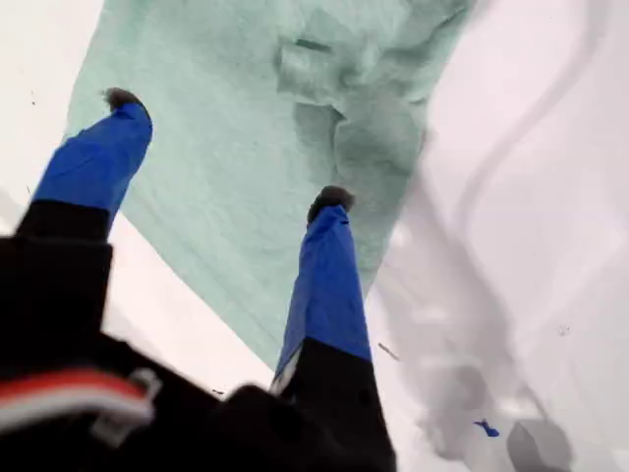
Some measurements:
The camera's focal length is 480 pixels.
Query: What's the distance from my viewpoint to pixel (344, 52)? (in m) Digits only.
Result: 0.240
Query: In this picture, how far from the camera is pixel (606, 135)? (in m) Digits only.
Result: 0.228
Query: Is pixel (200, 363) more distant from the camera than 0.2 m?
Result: Yes
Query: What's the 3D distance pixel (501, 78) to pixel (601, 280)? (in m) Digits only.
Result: 0.115
